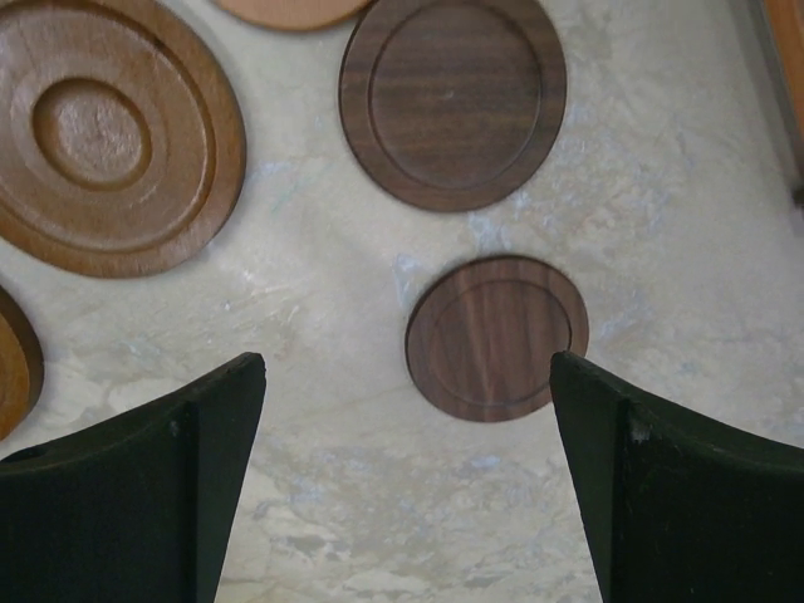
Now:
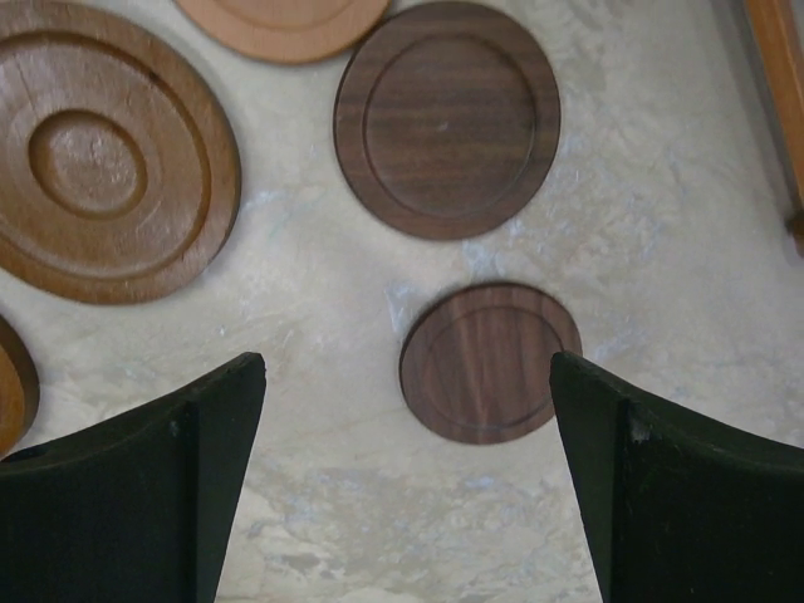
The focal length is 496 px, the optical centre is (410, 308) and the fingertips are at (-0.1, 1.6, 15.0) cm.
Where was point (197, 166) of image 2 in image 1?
[202, 136]
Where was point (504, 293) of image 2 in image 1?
[510, 266]
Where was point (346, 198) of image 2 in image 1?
[351, 169]
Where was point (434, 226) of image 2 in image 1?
[439, 198]
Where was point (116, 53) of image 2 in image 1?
[120, 18]
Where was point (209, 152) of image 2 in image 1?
[214, 122]
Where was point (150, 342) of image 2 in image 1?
[155, 317]
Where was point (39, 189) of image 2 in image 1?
[43, 159]
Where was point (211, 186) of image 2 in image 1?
[216, 157]
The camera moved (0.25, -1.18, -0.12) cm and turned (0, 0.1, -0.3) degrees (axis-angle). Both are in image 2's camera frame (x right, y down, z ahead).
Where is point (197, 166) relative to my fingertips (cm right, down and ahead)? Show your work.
Match in image 1: (202, 136)
Lens distortion: small
Corrected for the turn = (202, 136) rotated by (0, -0.1, 0.3) degrees = (202, 135)
Disparity in y = 135 - 166 = -31 px
Pixels from centre = 135 - 308 = -173 px
Depth = (focal length * move down - pixels from centre * move ahead) / disparity = (496 * (-1.18) - (-173) * (-0.12)) / (-31) = (-585.28 - 20.76) / (-31) = -606.04 / (-31) = 19.5 cm
Right of the camera = (x - centre x) * depth / focal length = (197 - 410) * 19.5 / 496 = -8.4 cm
Down from the camera = (y - centre y) * depth / focal length = (166 - 308) * 19.5 / 496 = -5.6 cm
From the fingertips = (right, down, depth) - fingertips = (-8.4, -5.6, 19.5) - (-0.1, 1.6, 15.0) = (-8.3, -7.2, 4.5) cm
Would closing now pinch that exact spot? no
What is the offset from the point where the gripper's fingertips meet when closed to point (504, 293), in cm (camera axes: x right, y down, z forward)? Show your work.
Match in image 1: (510, 266)
Lens distortion: small
Corrected for the turn = (510, 266) rotated by (0, -0.1, 0.3) degrees = (509, 267)
Disparity in y = 267 - 293 = -26 px
Pixels from centre = 267 - 308 = -41 px
Depth = (focal length * move down - pixels from centre * move ahead) / disparity = (496 * (-1.18) - (-41) * (-0.12)) / (-26) = (-585.28 - 4.92) / (-26) = -590.2 / (-26) = 22.7 cm
Right of the camera = (x - centre x) * depth / focal length = (504 - 410) * 22.7 / 496 = 4.3 cm
Down from the camera = (y - centre y) * depth / focal length = (293 - 308) * 22.7 / 496 = -0.7 cm
From the fingertips = (right, down, depth) - fingertips = (4.3, -0.7, 22.7) - (-0.1, 1.6, 15.0) = (4.4, -2.3, 7.7) cm
Would closing now pinch that exact spot? no
